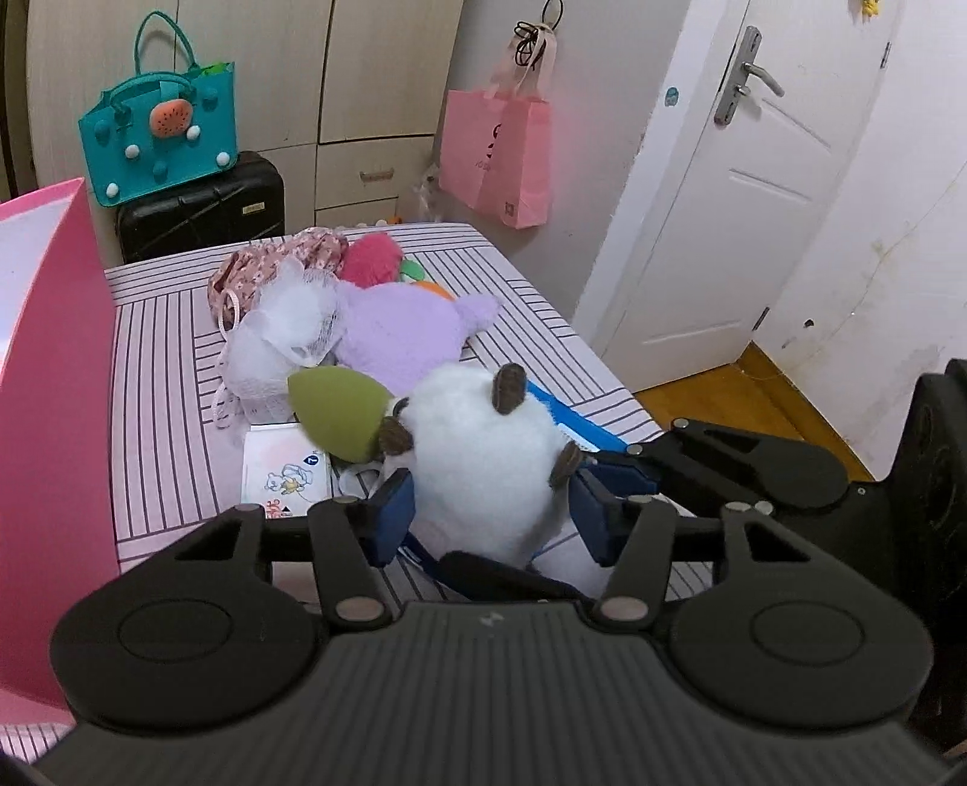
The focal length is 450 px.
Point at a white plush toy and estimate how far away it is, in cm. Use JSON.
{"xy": [488, 459], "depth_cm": 15.1}
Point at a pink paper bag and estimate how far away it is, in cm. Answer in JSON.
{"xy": [495, 151], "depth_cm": 86.9}
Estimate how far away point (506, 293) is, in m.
0.374
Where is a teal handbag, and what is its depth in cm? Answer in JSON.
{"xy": [156, 132], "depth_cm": 52.5}
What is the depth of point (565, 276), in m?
0.907
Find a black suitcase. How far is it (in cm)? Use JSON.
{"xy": [233, 205], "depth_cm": 72.2}
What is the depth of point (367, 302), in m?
0.249
